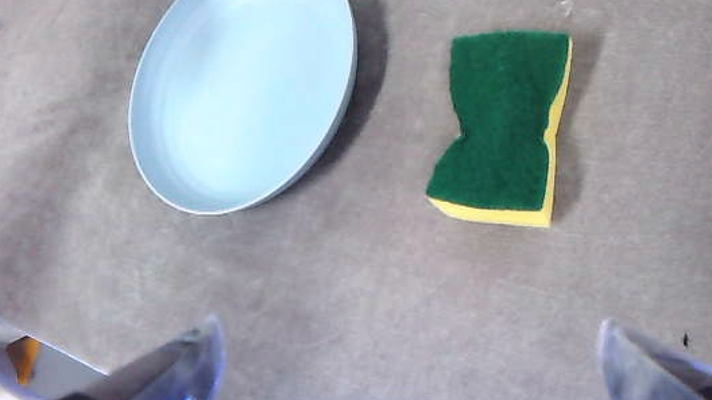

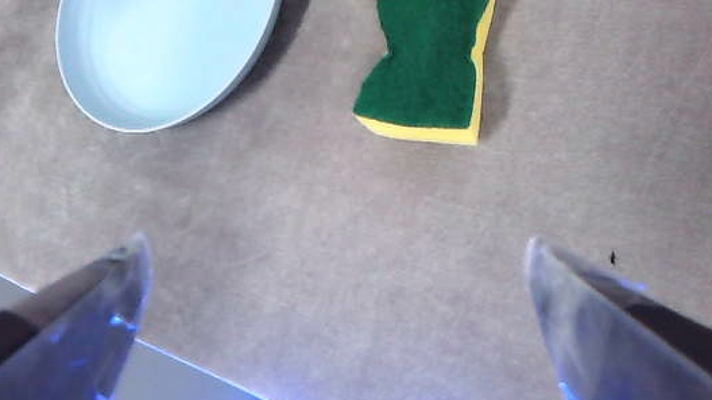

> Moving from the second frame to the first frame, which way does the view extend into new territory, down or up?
up
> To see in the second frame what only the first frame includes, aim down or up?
up
